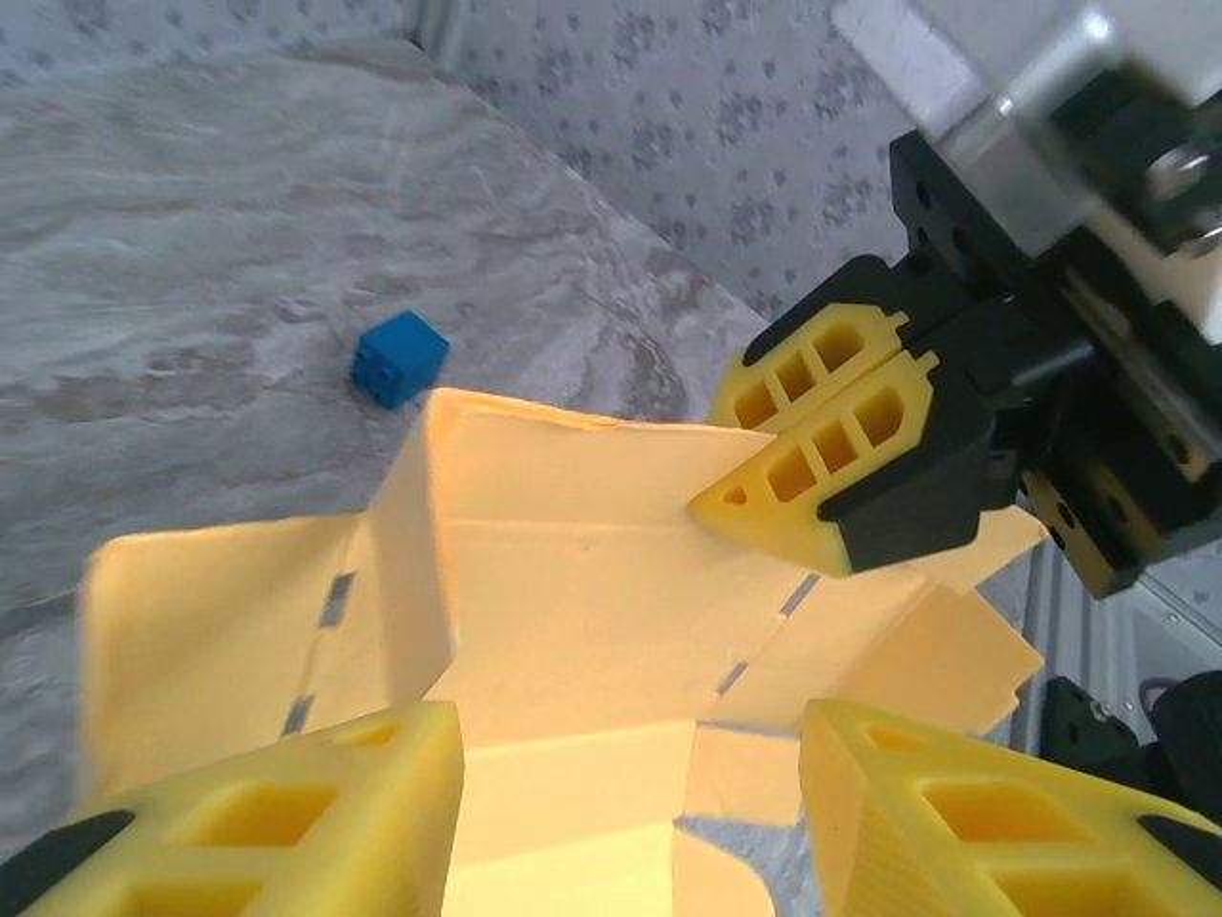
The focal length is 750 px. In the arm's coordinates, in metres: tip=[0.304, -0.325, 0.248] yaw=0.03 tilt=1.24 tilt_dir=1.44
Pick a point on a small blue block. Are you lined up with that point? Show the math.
Small blue block: at (398, 358)
Where the gripper would land if lowered straight down: below the image
Offset right in the image ≈ -0.045 m
Offset up in the image ≈ 0.266 m
Image right, in the arm's axes = (cos(yaw), sin(yaw)) = (cos(0.03), sin(0.03)) = (1.000, 0.030)
Image up, in the arm's axes = (-sin(yaw), cos(yaw)) = (-0.030, 1.000)
Move = offset right · image right + offset up · image up = -0.045 · (1.000, 0.030) + 0.266 · (-0.030, 1.000) = (-0.053, 0.265) m
Target = tip + move = (0.304, -0.325) + (-0.053, 0.265) = (0.251, -0.060) m
Length of the move = √((-0.053)² + 0.265²) = 0.270 m
Lined up (within 0.02 m)? 0.270 ≥ 0.02, so no
